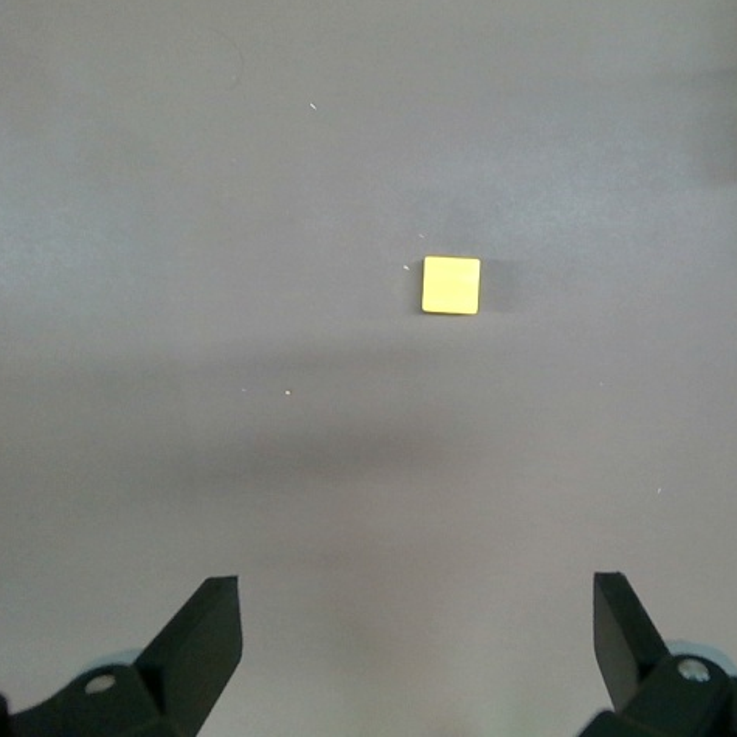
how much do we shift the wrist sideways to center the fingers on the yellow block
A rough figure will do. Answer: Right: 1 cm
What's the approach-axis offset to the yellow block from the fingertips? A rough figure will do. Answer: 39 cm
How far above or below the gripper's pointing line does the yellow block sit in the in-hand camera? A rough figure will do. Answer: Up: 9 cm
